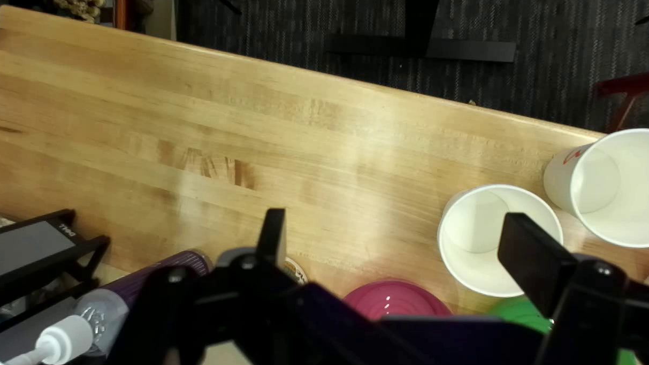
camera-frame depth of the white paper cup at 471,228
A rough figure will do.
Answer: about 0.36 m
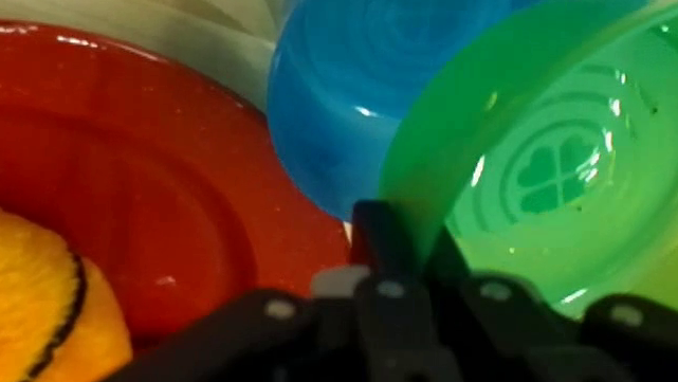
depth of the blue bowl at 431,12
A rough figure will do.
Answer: about 0.25 m
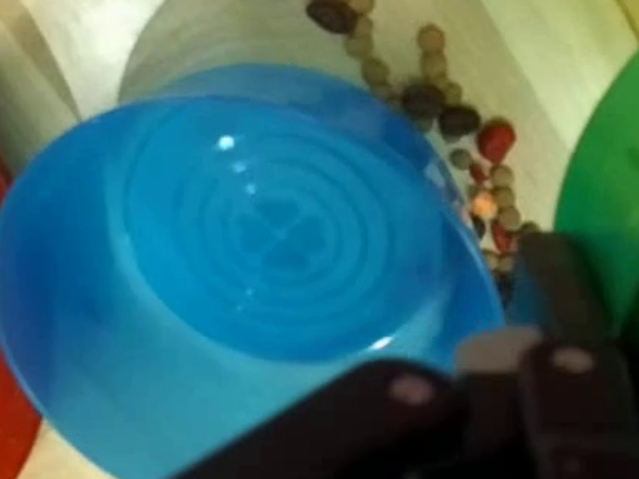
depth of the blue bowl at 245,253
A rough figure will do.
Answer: about 0.29 m
